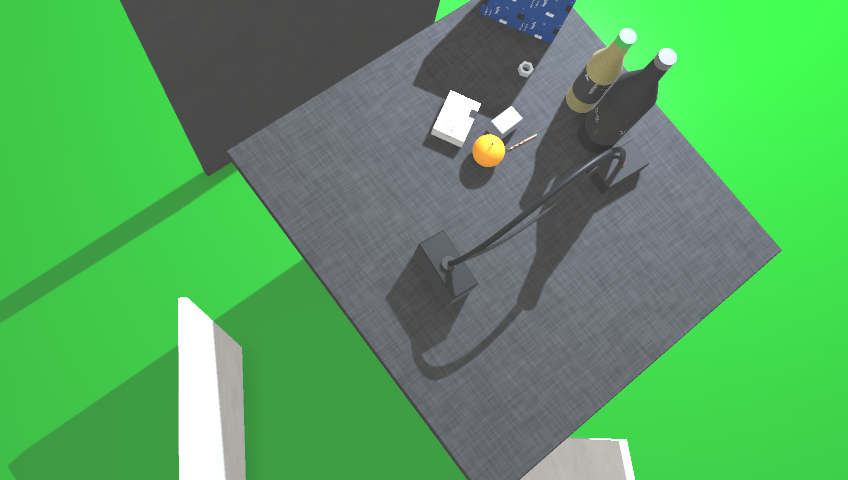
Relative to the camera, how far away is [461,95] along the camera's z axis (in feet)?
4.292

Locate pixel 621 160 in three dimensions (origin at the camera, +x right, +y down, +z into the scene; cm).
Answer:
(36.2, -14.6, 126.2)

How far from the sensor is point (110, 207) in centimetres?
181.2

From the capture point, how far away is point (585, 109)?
134.8 centimetres

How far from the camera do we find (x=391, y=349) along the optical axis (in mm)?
1192

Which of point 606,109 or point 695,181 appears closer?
point 606,109

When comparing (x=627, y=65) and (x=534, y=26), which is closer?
(x=534, y=26)

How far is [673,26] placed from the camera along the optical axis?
2193 mm

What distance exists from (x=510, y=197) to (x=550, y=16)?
35.8 cm

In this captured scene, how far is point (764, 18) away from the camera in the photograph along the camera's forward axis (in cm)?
224.8

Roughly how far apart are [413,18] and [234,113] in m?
0.563

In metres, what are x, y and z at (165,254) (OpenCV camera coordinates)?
(-0.675, 0.038, 1.798)

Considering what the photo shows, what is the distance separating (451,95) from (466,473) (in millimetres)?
683

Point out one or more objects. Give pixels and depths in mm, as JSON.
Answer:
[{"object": "bottle", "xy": [624, 104], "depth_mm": 1163}, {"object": "box", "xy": [455, 118], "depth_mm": 1294}]

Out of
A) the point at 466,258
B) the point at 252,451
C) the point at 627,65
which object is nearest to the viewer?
the point at 466,258

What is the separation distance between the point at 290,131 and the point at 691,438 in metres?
1.342

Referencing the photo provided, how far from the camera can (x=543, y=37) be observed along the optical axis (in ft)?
4.545

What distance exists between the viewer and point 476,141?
127.4cm
